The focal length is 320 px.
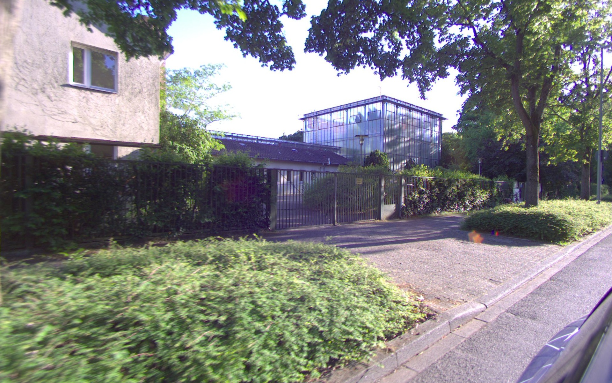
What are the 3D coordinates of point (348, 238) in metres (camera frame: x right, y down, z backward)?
(1.18, 1.23, -8.04)

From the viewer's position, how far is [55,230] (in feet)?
18.4

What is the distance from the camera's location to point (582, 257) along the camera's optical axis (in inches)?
269

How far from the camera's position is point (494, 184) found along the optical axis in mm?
19135

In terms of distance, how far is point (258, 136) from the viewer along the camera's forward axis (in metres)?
34.9

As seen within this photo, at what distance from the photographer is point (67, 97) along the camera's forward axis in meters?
10.1

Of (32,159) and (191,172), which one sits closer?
(32,159)

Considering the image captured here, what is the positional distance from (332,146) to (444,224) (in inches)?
1272

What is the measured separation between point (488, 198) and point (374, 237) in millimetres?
13339

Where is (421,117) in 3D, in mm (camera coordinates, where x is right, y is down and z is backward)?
(16695, -9409, -44025)

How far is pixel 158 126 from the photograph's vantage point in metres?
11.8

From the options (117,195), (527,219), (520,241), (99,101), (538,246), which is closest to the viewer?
(117,195)

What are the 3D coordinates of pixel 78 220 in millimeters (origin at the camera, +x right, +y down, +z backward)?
(-4191, 592, -5936)

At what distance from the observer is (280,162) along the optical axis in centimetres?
3066

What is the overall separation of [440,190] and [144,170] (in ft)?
41.5

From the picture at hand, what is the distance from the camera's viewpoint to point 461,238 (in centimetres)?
833

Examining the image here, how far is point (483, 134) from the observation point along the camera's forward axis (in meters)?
31.6

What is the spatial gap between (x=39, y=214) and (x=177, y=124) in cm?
805

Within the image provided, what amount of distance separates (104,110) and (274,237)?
7.60m

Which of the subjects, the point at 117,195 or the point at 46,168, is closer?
the point at 46,168

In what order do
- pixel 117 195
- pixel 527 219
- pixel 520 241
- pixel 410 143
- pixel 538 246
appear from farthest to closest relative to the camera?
pixel 410 143, pixel 527 219, pixel 520 241, pixel 538 246, pixel 117 195

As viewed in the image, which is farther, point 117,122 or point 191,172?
point 117,122

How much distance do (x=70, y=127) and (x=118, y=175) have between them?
18.5ft
